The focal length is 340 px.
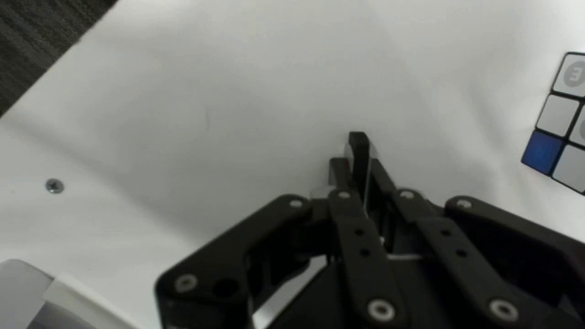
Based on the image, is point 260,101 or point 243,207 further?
point 243,207

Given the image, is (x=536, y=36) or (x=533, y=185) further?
(x=533, y=185)

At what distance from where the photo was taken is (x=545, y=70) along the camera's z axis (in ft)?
0.530

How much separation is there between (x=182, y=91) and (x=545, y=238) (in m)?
0.143

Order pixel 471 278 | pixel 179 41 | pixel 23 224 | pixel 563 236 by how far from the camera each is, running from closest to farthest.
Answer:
pixel 471 278 → pixel 563 236 → pixel 179 41 → pixel 23 224

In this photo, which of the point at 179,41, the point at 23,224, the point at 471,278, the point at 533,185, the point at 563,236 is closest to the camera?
the point at 471,278

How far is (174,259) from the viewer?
0.180 meters

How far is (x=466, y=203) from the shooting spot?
0.391 ft

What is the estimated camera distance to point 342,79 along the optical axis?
0.501 ft

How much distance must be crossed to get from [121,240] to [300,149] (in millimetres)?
103

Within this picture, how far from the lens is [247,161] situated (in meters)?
0.163

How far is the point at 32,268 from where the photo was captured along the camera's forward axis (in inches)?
6.73

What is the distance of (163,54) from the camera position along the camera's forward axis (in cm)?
14.0

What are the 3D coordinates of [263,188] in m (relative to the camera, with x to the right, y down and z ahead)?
(-0.015, 0.011, 0.170)

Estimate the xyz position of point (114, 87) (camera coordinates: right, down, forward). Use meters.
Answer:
(-0.076, -0.034, 0.142)

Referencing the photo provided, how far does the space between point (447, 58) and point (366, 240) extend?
0.106m

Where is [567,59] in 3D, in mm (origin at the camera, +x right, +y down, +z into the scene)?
(128, -50, 157)

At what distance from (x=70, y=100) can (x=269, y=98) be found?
0.278 ft

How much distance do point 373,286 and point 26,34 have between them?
1.001 meters

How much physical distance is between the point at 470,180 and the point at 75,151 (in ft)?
0.648

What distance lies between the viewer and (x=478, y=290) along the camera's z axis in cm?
7.2

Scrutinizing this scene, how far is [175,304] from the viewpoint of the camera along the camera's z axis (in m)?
0.076

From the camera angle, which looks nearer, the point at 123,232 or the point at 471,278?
the point at 471,278
